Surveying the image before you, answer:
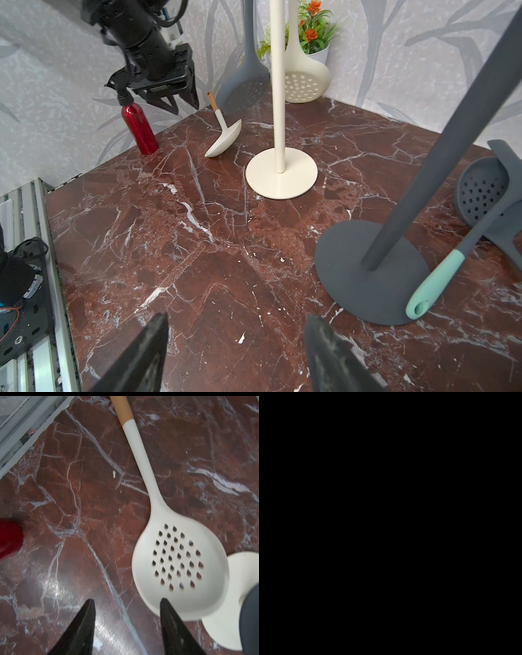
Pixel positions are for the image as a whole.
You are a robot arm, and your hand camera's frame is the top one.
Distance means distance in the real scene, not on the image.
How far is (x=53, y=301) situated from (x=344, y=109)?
69.1cm

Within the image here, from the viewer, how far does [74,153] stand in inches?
20.96

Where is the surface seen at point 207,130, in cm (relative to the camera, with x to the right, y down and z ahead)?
(-14.6, -16.4, 57.5)

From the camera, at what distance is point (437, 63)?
470mm

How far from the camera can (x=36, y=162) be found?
48.4 centimetres

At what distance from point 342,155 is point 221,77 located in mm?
502

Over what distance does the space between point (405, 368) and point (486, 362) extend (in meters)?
0.079

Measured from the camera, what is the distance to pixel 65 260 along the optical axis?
347 mm

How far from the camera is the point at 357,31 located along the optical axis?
0.533 meters

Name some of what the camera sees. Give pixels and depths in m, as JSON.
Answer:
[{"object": "cream utensil rack", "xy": [278, 85], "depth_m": 0.330}, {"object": "red bottle", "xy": [141, 131], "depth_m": 0.487}]

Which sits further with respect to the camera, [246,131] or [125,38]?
[246,131]

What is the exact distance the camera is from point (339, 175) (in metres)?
0.440

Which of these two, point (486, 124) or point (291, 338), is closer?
point (486, 124)

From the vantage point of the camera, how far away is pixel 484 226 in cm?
31.7

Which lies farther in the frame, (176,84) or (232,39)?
(232,39)

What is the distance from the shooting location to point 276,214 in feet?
1.273

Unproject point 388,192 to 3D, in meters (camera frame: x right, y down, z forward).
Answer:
(0.213, -0.005, 0.405)

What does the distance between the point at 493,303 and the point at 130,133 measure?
787 mm
